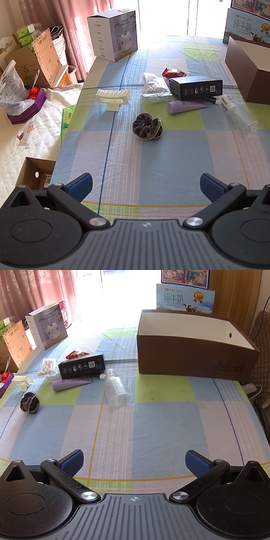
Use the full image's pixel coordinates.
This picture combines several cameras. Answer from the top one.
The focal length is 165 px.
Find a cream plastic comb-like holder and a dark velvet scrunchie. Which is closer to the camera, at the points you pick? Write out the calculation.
Cream plastic comb-like holder: pixel (112, 97), depth ≈ 40.1 cm
Dark velvet scrunchie: pixel (148, 126), depth ≈ 34.5 cm
Comparison: 34.5 < 40.1
Closer to the camera: dark velvet scrunchie
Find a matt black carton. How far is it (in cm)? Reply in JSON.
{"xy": [196, 87], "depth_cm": 39.1}
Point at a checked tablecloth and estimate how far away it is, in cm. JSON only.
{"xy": [172, 166], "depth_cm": 32.2}
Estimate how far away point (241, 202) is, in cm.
8.0
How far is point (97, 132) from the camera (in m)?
0.383
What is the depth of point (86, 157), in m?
0.341
